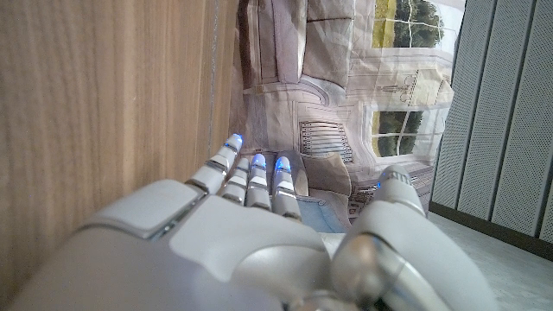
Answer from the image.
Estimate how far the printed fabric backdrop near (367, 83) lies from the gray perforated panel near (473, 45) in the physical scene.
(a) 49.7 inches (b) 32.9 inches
(a) 49.7 inches
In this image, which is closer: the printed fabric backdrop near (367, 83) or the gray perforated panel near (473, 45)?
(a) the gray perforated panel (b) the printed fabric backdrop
(b) the printed fabric backdrop
